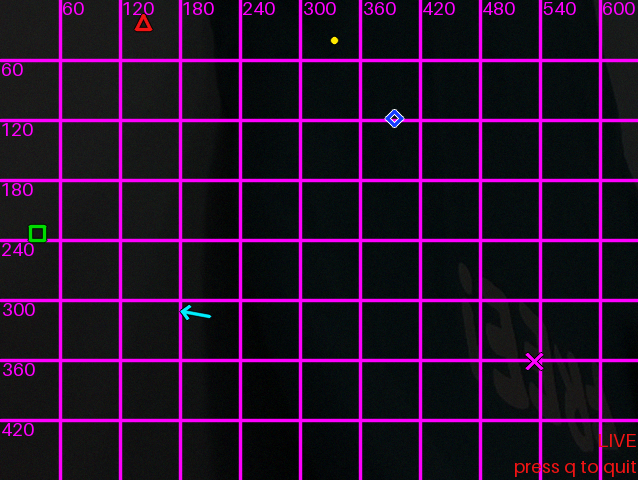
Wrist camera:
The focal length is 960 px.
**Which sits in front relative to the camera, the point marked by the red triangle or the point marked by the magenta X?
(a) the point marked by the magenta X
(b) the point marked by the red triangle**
(b)

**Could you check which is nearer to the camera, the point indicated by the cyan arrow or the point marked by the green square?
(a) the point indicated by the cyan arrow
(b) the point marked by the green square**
(b)

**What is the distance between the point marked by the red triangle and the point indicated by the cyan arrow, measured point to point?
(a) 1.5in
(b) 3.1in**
(b)

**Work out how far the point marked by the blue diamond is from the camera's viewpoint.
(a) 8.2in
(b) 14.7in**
(b)

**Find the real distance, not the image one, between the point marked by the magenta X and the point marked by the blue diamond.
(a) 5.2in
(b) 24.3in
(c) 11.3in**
(a)

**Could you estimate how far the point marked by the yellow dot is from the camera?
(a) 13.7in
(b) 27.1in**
(a)

